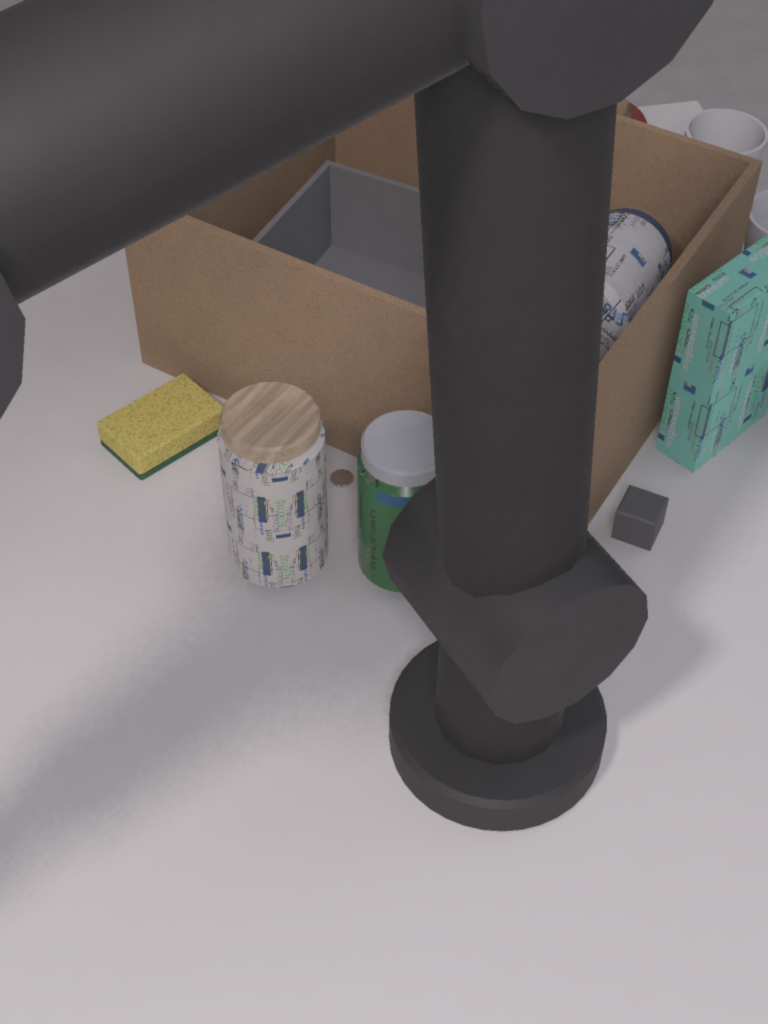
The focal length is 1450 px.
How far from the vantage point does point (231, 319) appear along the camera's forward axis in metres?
1.12

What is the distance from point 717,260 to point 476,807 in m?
0.49

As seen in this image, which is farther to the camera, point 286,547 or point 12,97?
point 286,547

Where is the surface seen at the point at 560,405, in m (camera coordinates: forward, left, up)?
(0.683, -0.083, 0.050)

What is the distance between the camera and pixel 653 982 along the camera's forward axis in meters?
0.86

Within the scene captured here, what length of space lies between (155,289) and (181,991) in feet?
1.79

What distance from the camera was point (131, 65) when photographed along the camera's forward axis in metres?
0.45

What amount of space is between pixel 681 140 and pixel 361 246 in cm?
30.4

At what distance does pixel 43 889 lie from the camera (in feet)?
2.94

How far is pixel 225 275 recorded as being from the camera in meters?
1.09

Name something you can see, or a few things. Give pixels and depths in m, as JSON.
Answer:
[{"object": "coin", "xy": [342, 478], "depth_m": 1.131}, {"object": "box", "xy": [719, 361], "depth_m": 1.053}]

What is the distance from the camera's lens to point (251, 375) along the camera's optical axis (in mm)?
1153

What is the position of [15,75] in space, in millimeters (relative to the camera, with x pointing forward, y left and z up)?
(438, 111, 132)

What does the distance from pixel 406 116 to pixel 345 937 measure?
2.400 ft

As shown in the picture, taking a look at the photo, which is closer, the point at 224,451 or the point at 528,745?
the point at 528,745

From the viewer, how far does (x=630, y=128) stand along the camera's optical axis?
1.17 metres

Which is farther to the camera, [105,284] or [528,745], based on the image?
[105,284]

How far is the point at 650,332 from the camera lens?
1.03 m
